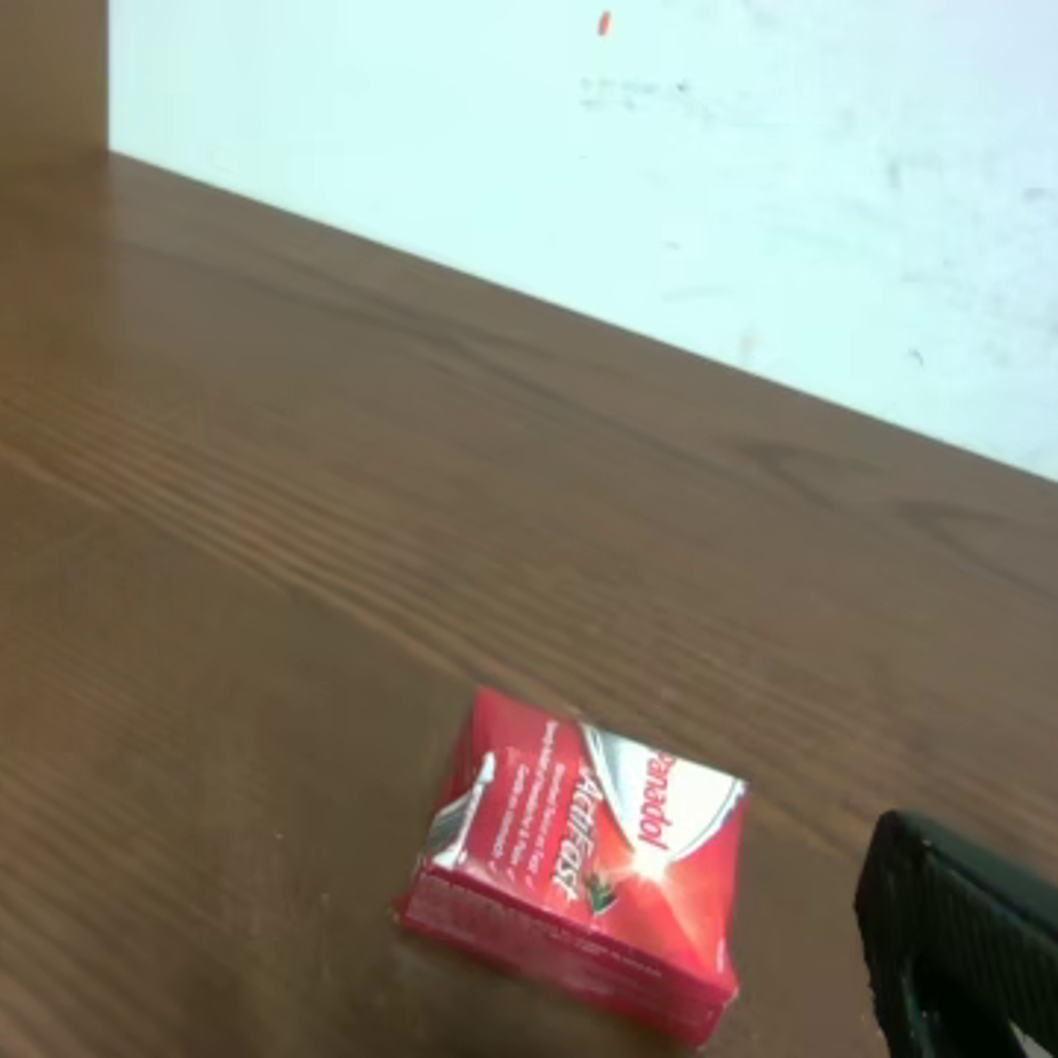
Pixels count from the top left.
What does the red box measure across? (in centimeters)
~7.8 centimeters
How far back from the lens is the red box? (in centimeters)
~24.8 centimeters
